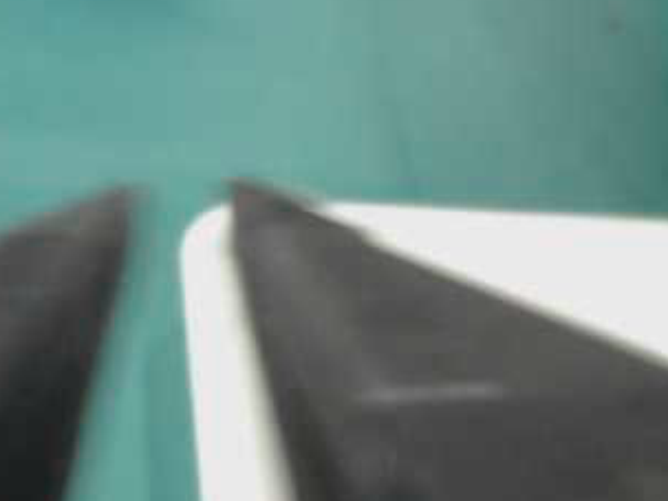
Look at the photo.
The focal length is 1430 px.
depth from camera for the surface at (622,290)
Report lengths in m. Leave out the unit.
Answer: 0.55
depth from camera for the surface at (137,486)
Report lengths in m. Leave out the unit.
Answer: 0.48
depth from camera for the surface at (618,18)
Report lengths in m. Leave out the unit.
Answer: 0.79
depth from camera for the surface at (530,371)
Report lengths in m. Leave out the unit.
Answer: 0.10
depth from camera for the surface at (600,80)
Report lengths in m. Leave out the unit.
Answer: 0.73
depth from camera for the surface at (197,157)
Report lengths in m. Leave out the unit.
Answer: 0.62
